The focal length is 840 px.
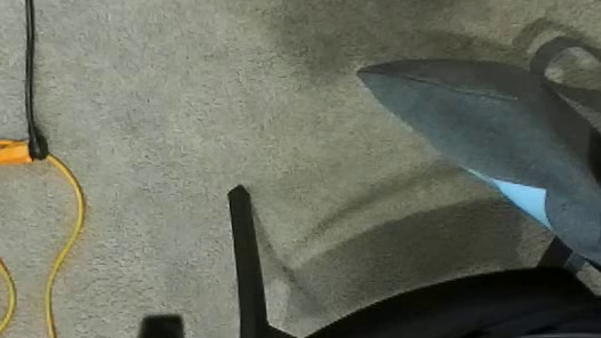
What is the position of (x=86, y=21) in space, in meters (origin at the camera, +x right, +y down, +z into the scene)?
(-0.308, -0.209, 1.219)

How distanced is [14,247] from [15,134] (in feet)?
0.596

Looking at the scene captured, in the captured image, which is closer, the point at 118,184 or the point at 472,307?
the point at 472,307

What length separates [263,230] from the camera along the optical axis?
1.326m

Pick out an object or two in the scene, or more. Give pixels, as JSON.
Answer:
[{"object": "black cable", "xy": [29, 38]}]

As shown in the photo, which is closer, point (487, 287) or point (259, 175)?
point (487, 287)

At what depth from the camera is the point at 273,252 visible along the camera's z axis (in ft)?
4.391

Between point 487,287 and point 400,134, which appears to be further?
point 400,134

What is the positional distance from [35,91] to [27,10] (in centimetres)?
11.5

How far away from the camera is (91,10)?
1215 mm

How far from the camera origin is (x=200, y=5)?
1221 millimetres

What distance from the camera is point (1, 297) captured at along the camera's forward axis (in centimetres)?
131.6

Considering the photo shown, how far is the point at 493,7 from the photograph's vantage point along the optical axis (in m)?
1.248

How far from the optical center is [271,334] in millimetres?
965

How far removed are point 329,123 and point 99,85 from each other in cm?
34.6

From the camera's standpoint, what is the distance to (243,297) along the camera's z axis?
39.89 inches

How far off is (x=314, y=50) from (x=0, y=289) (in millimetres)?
621

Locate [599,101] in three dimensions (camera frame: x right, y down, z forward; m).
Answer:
(0.311, -0.069, 0.908)
